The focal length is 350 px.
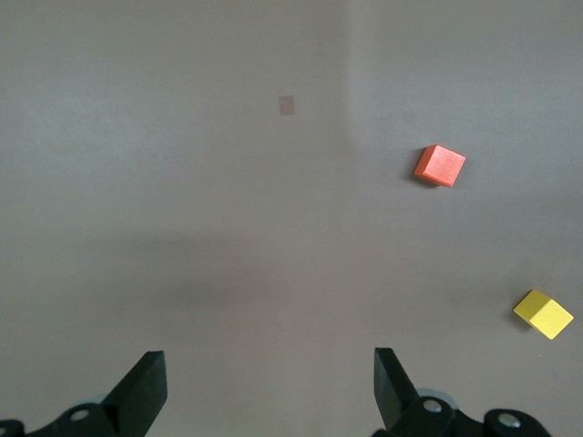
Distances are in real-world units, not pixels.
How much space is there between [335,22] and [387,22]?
80 mm

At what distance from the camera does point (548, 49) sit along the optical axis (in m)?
0.537

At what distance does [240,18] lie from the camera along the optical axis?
54.9cm

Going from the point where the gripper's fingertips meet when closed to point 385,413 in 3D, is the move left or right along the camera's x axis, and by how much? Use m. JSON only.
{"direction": "right", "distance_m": 0.046}

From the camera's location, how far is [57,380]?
0.647m

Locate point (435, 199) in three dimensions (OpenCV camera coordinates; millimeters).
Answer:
(231, -37, 575)

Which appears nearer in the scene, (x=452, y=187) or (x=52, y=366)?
(x=452, y=187)

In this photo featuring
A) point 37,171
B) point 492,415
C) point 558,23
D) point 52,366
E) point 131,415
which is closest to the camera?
point 492,415

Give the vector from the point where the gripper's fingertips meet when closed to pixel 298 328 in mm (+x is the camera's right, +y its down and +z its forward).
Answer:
(17, 122, 450)

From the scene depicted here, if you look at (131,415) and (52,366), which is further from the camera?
(52,366)

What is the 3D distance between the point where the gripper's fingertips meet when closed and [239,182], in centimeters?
44.7

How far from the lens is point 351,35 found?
1.792 feet

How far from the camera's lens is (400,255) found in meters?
0.590

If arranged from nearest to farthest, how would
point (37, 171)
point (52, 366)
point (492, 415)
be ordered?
point (492, 415)
point (37, 171)
point (52, 366)

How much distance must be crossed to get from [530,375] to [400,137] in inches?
18.57

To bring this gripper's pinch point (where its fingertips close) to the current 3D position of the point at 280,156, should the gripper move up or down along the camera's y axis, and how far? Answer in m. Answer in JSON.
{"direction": "up", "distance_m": 0.171}

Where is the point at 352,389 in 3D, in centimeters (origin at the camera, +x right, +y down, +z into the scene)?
(10.3, 29.7, 62.6)

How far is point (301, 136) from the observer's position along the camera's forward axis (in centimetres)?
57.0

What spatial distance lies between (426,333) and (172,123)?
556 mm

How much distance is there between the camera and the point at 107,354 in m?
0.636

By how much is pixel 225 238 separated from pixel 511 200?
1.557 ft

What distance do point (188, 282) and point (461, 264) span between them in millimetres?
465

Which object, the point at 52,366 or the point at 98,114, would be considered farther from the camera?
the point at 52,366

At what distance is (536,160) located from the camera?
55.9 cm

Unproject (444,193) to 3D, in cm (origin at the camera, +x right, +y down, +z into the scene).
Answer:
(24.5, -4.7, 57.3)

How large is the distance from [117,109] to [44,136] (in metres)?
0.137

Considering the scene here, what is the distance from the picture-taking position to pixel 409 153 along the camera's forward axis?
1.860 feet
